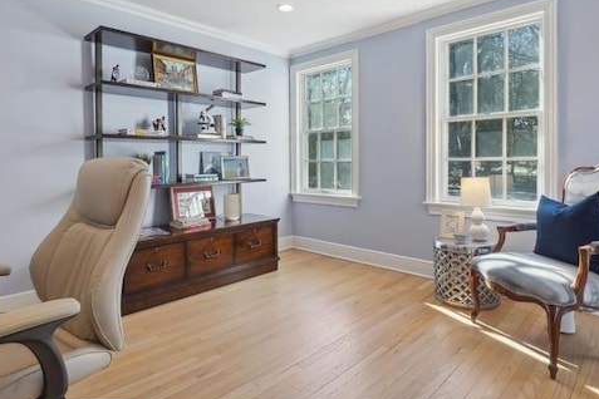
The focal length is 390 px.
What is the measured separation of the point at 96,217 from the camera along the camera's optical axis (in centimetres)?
161

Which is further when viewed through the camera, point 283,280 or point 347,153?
point 347,153

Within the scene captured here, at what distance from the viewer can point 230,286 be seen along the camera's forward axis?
11.5 feet

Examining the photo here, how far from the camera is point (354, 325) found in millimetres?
2651

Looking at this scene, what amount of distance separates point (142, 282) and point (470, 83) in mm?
3155

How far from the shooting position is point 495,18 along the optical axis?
3.04 meters

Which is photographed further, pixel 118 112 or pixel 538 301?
pixel 118 112

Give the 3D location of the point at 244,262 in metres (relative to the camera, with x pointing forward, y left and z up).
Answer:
(3.72, 0.52, -0.59)

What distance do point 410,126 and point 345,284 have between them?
1.60 m

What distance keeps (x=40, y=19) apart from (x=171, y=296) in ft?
7.59

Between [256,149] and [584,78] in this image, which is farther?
[256,149]

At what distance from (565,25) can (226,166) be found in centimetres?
313

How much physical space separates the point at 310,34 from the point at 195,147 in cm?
171

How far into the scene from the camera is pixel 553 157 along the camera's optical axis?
2.82 m

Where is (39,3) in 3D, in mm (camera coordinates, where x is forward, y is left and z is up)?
(2891, 1929, 1463)

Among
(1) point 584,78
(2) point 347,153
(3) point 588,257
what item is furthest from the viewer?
(2) point 347,153

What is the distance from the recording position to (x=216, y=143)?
4.04 meters

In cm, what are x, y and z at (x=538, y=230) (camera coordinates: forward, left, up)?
(249, -154, -20)

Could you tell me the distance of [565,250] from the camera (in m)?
2.28

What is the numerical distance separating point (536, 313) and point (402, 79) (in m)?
2.27

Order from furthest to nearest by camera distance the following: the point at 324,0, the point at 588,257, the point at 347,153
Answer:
the point at 347,153 → the point at 324,0 → the point at 588,257

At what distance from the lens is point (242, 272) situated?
369cm

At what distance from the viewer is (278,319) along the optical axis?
279 cm
